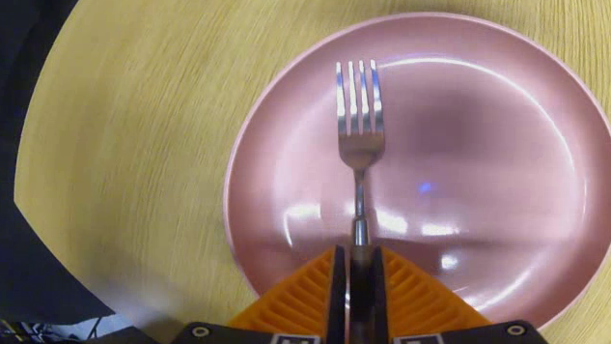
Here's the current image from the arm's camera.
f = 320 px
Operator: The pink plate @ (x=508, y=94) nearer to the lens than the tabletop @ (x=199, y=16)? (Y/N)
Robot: Y
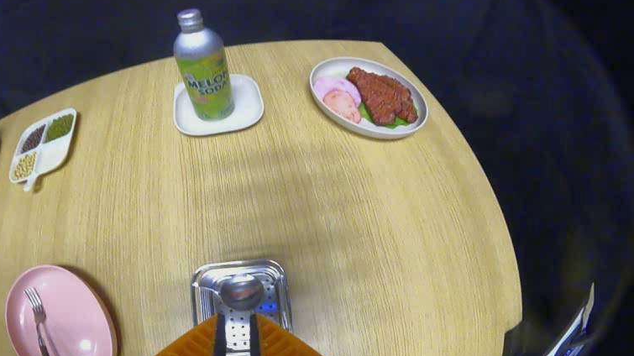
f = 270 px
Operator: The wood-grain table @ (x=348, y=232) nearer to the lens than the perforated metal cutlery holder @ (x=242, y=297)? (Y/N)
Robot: N
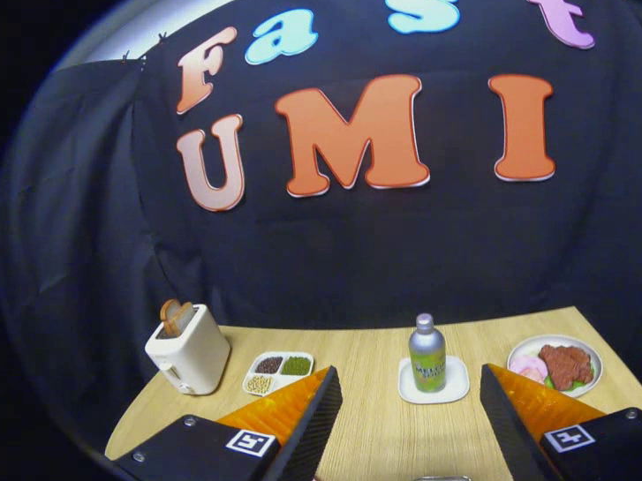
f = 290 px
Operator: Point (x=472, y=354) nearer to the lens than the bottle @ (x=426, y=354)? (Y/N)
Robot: N
